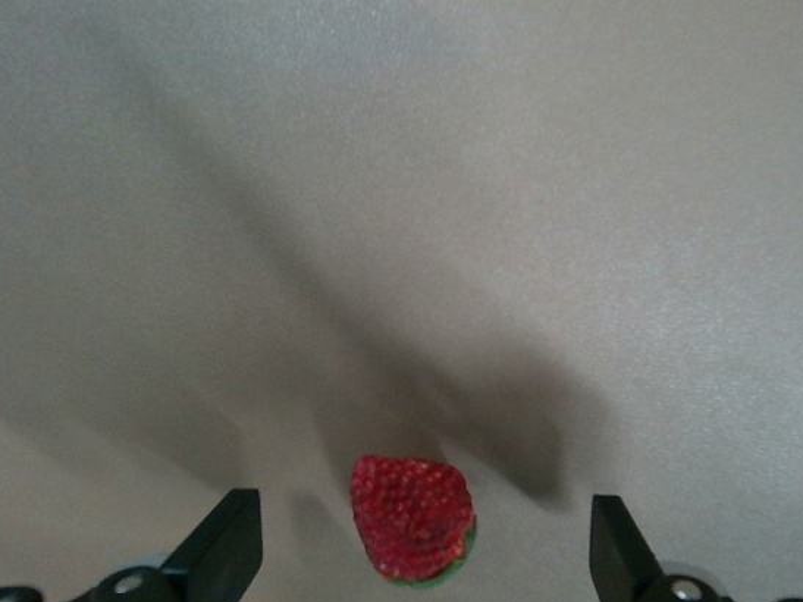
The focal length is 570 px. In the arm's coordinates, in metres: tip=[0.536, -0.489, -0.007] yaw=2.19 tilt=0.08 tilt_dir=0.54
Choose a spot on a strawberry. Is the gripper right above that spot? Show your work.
Strawberry: pixel (414, 511)
Spot straight below the gripper: (426, 526)
Error right in the image ≈ -0.001 m
Error up in the image ≈ 0.016 m
Image right, in the arm's axes = (cos(yaw), sin(yaw)) = (cos(2.19), sin(2.19)) = (-0.580, 0.814)
Image up, in the arm's axes = (-sin(yaw), cos(yaw)) = (-0.814, -0.580)
Move = error right · image right + error up · image up = -0.001 · (-0.580, 0.814) + 0.016 · (-0.814, -0.580) = (-0.012, -0.010) m
New position = tip + move = (0.536, -0.489) + (-0.012, -0.010) = (0.524, -0.499) m
Length of the move = √((-0.012)² + (-0.010)²) = 0.016 m
Lined up (within 0.02 m)? 0.016 < 0.02, so yes
